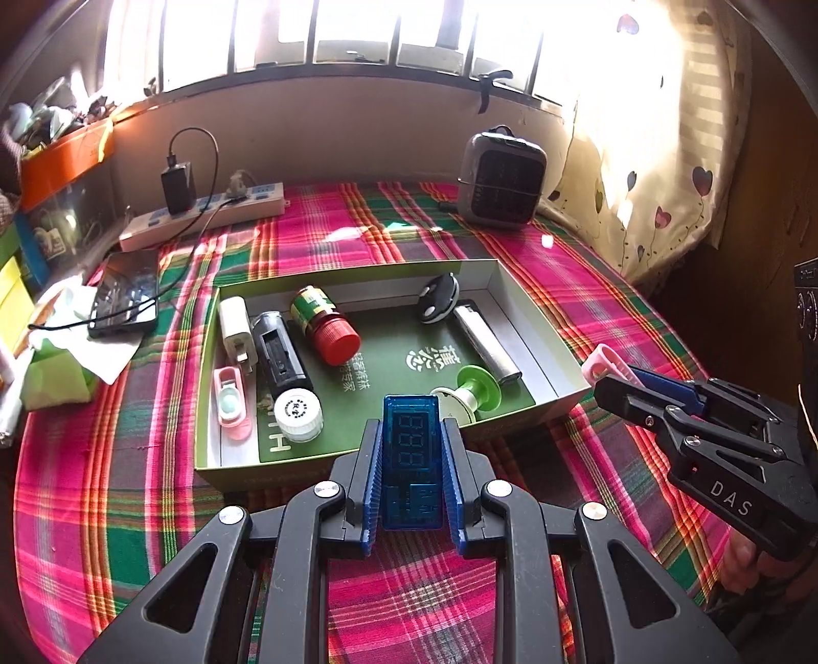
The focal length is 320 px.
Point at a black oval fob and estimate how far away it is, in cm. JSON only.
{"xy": [438, 296], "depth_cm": 24.4}
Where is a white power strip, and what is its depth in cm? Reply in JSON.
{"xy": [157, 227], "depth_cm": 29.8}
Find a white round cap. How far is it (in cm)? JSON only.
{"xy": [296, 411], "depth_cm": 16.6}
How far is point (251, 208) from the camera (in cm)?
34.8
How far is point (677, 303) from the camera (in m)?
0.705
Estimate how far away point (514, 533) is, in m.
0.060
